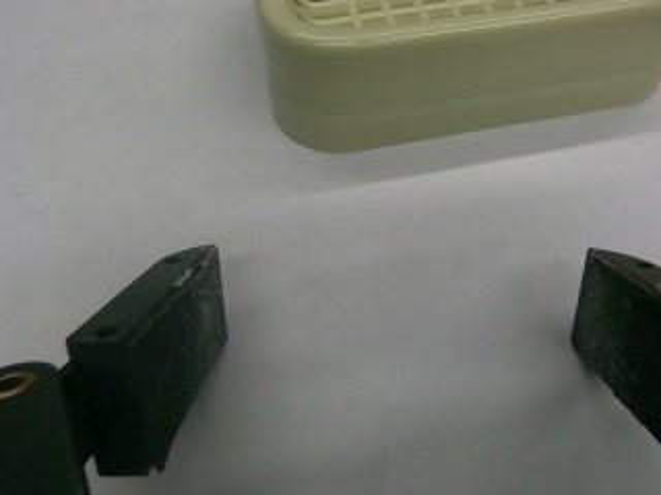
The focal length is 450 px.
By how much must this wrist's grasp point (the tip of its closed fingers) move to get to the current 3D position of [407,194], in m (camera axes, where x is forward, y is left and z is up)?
(0.005, -0.004, 0.020)

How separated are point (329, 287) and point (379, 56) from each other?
55 mm

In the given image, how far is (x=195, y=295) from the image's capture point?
7.9 centimetres

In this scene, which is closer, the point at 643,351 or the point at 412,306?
the point at 643,351

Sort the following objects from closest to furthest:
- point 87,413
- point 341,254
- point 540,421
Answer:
point 87,413
point 540,421
point 341,254

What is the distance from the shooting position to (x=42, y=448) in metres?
0.051

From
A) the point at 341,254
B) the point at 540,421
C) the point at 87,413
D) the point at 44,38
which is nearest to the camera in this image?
the point at 87,413

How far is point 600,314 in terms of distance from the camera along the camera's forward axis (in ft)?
0.258

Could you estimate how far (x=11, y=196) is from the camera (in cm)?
12.2

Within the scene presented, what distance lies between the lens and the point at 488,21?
0.332 feet

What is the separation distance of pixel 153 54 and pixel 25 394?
0.397ft

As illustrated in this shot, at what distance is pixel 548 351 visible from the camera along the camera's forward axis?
0.312 feet

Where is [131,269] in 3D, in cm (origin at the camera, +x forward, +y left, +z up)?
(11.0, 4.8, -0.5)

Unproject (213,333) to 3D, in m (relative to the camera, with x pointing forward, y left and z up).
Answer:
(0.090, 0.023, -0.017)

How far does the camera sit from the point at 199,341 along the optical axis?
3.16 inches

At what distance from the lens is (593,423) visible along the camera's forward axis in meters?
0.088

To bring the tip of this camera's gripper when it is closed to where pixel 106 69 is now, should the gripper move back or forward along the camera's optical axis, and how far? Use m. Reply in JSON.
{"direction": "forward", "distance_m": 0.032}

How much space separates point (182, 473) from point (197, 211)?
61 mm

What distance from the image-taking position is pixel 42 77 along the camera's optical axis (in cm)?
14.3

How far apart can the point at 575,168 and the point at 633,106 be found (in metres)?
0.033

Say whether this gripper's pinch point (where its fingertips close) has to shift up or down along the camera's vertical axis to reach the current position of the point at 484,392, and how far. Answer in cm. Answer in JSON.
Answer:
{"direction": "down", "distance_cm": 2.4}

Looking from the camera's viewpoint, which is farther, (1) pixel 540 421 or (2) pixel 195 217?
(2) pixel 195 217

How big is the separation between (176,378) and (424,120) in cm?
8.8

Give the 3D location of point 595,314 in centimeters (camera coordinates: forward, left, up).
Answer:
(8.0, -4.9, -1.2)

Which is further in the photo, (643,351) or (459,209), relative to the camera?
(459,209)

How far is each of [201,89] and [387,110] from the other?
0.060 metres

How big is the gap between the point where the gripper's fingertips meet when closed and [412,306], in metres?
0.012
